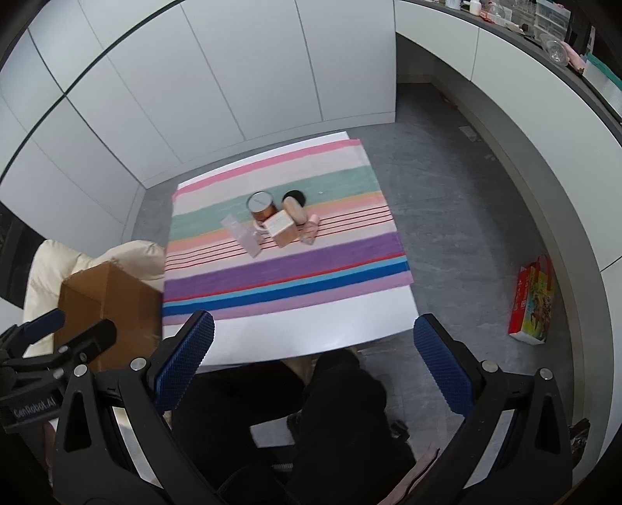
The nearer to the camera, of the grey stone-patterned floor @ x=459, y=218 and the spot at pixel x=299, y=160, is the spot at pixel x=299, y=160.
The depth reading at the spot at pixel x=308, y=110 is 1179 millimetres.
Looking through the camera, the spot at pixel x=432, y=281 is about 847 millimetres away.
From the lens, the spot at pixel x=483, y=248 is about 852 millimetres away.
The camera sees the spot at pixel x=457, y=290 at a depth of 808 millimetres.
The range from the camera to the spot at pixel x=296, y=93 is 1065 millimetres.
